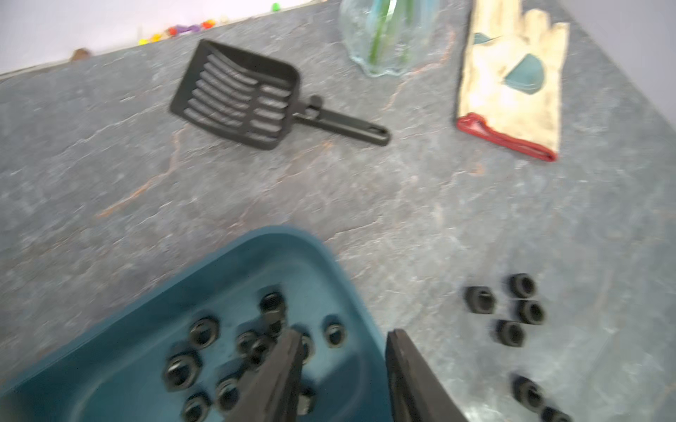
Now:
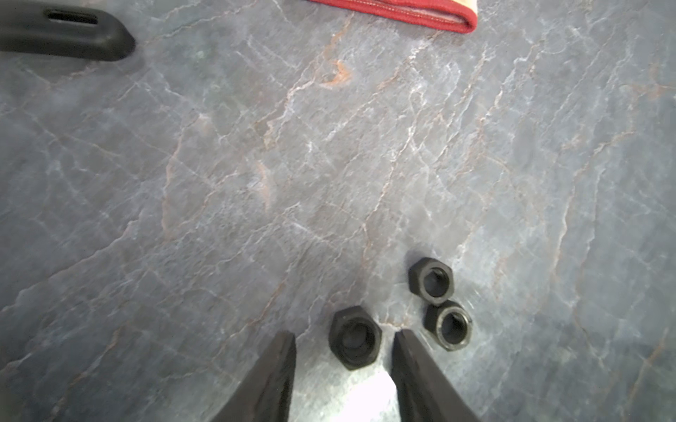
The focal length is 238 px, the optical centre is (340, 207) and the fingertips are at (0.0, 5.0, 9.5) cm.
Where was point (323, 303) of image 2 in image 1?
[462, 280]
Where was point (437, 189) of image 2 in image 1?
[527, 240]
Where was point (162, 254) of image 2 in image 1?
[392, 234]
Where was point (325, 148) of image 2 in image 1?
[468, 204]
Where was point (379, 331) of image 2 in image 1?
[495, 301]
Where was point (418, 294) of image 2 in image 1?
[514, 291]
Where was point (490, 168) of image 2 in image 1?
[560, 237]
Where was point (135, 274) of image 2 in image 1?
[380, 239]
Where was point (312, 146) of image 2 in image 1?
[462, 202]
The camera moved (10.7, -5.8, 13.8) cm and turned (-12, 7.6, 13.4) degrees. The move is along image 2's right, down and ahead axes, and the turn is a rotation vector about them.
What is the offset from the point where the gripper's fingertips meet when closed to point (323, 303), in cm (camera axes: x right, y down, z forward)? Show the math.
Same point in image 1: (462, 280)
Lens distortion: small
With the camera's turn undone = (462, 280) rotated by (12, -7.6, -13.4) degrees = (429, 202)
Shift in x = 429 - 323 = 106 px
Pixels from centre = 429 - 340 = 89 px
Depth = (focal length * move right - pixels from centre * move ahead) / shift = (238 * 10.7 - 89 * 13.8) / 106 = (2546.6 - 1228.2) / 106 = 1318.4 / 106 = 12.4 cm
Right of the camera: about -0.9 cm
Down from the camera: about 4.7 cm
Offset = (right, down, depth) - fingertips = (-0.9, 4.7, 12.4) - (0.0, 5.0, 9.5) = (-0.9, -0.3, 2.9) cm
Between the fingers? no
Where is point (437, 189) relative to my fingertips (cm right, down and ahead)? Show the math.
Same point in image 1: (527, 240)
Lens distortion: small
With the camera's turn undone = (527, 240) rotated by (12, -7.6, -13.4) degrees = (479, 152)
Shift in x = 479 - 437 = 42 px
Pixels from centre = 479 - 340 = 139 px
Depth = (focal length * move right - pixels from centre * move ahead) / shift = (238 * 10.7 - 139 * 13.8) / 42 = (2546.6 - 1918.2) / 42 = 628.4 / 42 = 15.0 cm
Right of the camera = (x - centre x) * depth / focal length = (437 - 340) * 15.0 / 238 = 6.1 cm
Down from the camera = (y - centre y) * depth / focal length = (189 - 207) * 15.0 / 238 = -1.1 cm
Offset = (right, down, depth) - fingertips = (6.1, -1.1, 15.0) - (0.0, 5.0, 9.5) = (6.1, -6.1, 5.5) cm
Between the fingers? no
